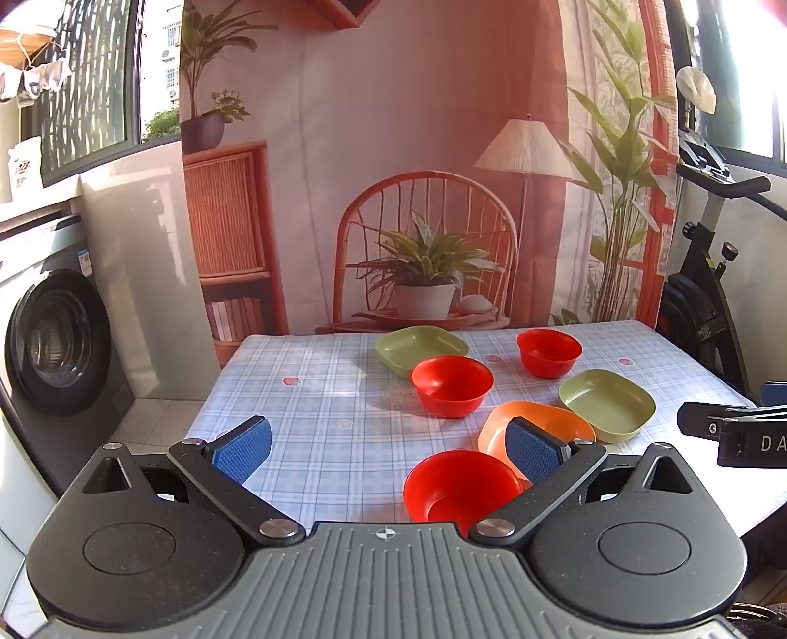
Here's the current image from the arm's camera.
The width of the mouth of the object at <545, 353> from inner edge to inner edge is 106 millimeters.
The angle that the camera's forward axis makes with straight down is 66°.
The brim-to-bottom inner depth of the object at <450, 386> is 42 millimeters.
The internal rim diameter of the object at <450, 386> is 104 millimeters.
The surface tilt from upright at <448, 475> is 24°.
